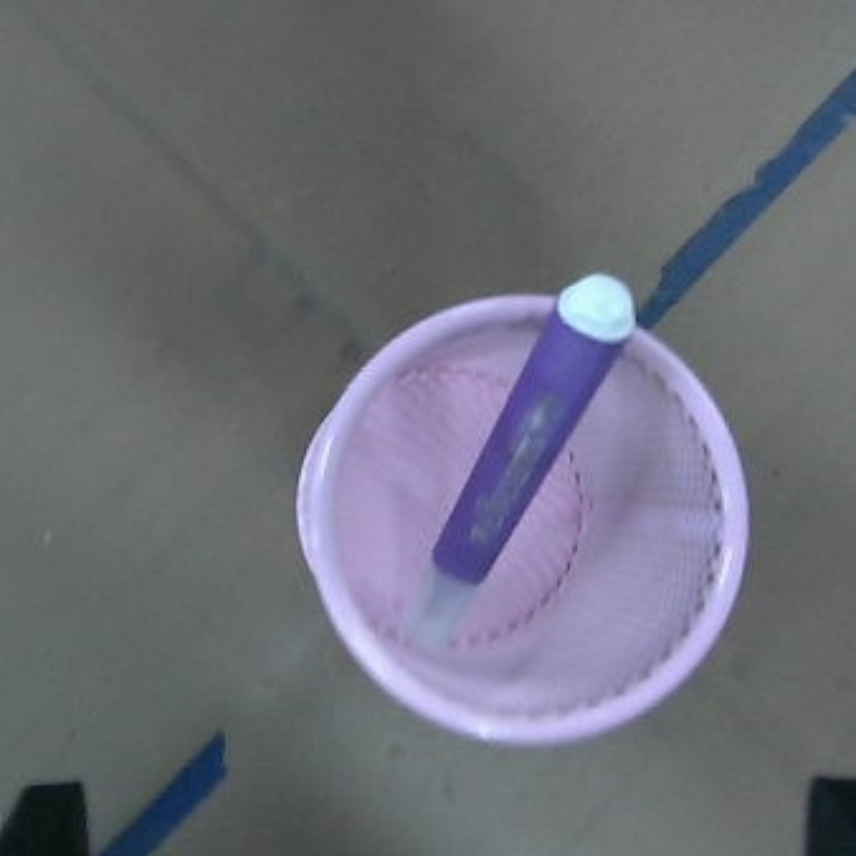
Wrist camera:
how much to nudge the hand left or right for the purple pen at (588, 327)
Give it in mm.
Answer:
I'd say 31 millimeters to the right.
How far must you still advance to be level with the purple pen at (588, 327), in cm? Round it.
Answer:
The purple pen at (588, 327) is 7 centimeters ahead.
